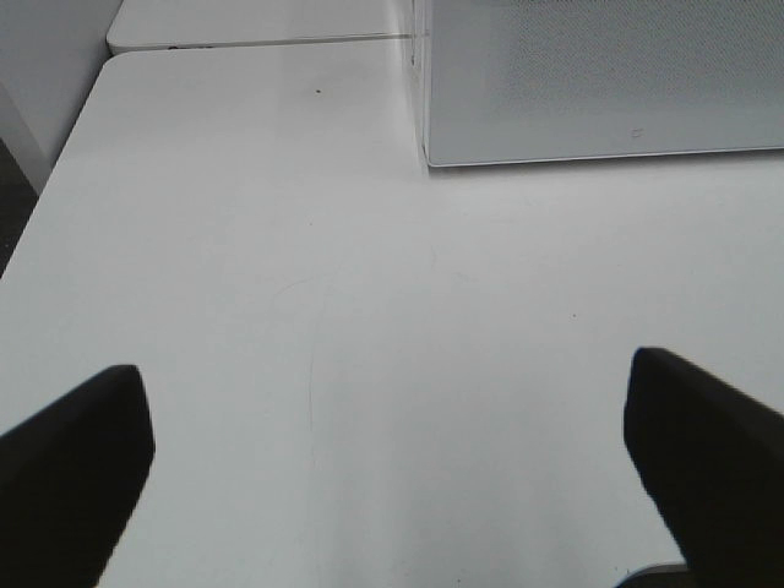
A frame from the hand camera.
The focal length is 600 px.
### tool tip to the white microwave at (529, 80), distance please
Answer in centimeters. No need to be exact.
41 cm

